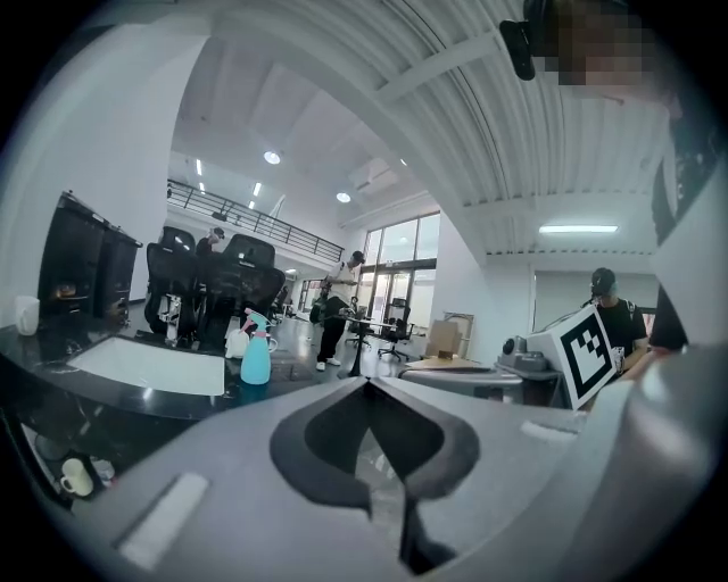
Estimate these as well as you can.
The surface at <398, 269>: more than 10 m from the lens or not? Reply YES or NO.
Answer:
NO
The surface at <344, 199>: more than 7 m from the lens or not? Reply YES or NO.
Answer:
NO
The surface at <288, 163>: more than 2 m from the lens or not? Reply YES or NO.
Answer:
YES
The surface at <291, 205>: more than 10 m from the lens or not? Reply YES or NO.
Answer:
NO
